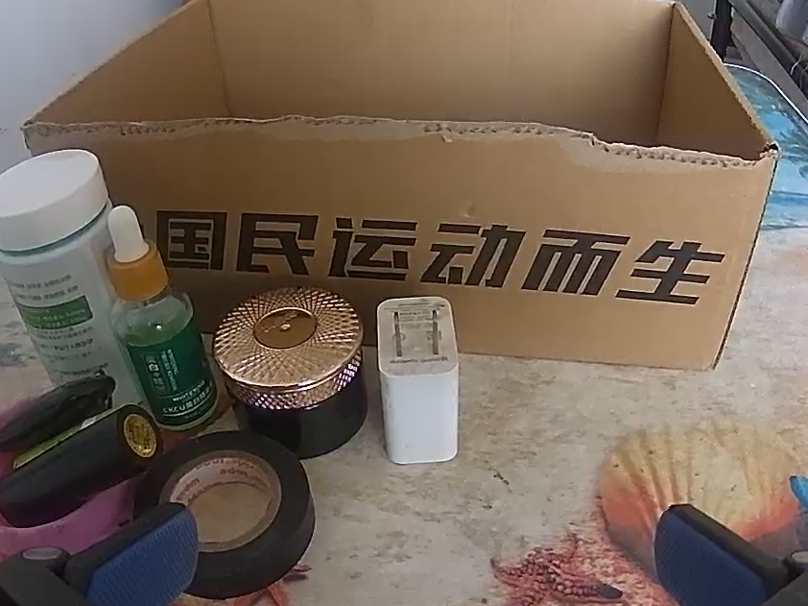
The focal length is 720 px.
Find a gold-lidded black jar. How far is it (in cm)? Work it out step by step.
Location: (296, 372)
Edge pixels: (222, 377), (361, 369)
Size in the image = √((361 - 222)² + (377 - 369)²) = 139 px
Real size ≈ 5.0 cm
Distance = focal length × real size / size in the image = 720 × 5.0 / 139 = 25.9 cm
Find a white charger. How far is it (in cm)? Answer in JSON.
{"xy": [420, 381], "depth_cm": 24.2}
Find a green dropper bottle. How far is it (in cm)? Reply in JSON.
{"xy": [156, 343], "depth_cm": 25.3}
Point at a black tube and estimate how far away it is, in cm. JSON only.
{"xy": [80, 472], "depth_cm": 22.4}
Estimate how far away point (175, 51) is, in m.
0.38
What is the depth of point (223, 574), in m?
0.22
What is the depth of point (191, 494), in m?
0.26
